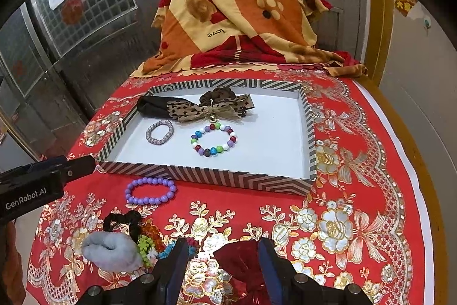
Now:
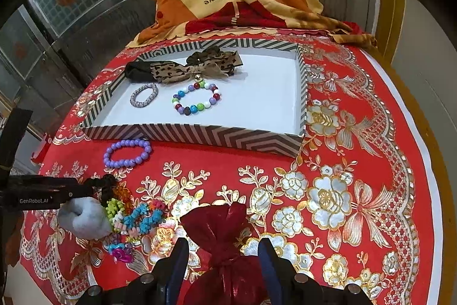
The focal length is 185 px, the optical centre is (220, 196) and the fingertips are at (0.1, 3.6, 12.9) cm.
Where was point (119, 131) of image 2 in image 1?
[141, 169]
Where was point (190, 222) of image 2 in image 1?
[223, 256]
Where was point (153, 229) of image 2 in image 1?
[186, 263]
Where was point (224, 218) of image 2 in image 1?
[253, 251]
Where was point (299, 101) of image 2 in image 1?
[306, 144]
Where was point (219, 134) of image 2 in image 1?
[244, 179]
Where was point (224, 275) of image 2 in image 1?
[257, 299]
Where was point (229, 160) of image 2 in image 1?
[251, 200]
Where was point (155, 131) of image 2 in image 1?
[182, 173]
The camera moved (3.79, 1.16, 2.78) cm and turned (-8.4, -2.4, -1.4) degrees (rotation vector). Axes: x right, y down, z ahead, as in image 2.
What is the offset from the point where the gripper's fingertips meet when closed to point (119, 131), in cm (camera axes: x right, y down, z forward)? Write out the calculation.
In image 1: (141, 169)
Lens distortion: too large to triangulate
Estimated depth ≈ 21.4 cm
Right of the camera ≈ -13.9 cm
Down from the camera ≈ -8.8 cm
From the fingertips = (right, down, depth) - fingertips = (-13.9, -8.8, 21.4) - (0.1, 3.6, 12.9) = (-14.0, -12.4, 8.5) cm
Is that point where the fingertips would close? no
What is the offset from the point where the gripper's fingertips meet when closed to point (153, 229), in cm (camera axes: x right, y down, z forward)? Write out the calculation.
In image 1: (186, 263)
Lens distortion: small
With the camera's turn undone = (186, 263) rotated by (8.4, 2.4, 1.4) degrees = (194, 233)
Parallax in x = 194 - 153 = 41 px
Pixels from centre = 194 - 220 = -26 px
Depth = (focal length · move right - pixels from centre · move ahead) / parallax = (185 · 3.79 - (-26) · 2.78) / 41 = (701.15 - (-72.28)) / 41 = 773.43 / 41 = 18.9 cm
Right of the camera ≈ -7.3 cm
Down from the camera ≈ 3.6 cm
From the fingertips = (right, down, depth) - fingertips = (-7.3, 3.6, 18.9) - (0.1, 3.6, 12.9) = (-7.4, 0.0, 6.0) cm
Is that point where the fingertips would close? no
